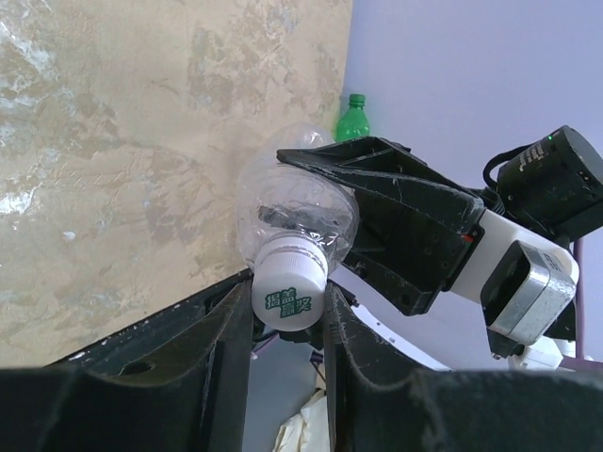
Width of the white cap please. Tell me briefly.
Looks like 3 cm.
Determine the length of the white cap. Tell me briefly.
Around 4 cm, longest side.
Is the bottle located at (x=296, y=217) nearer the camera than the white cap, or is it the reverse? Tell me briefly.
It looks like the white cap is nearer.
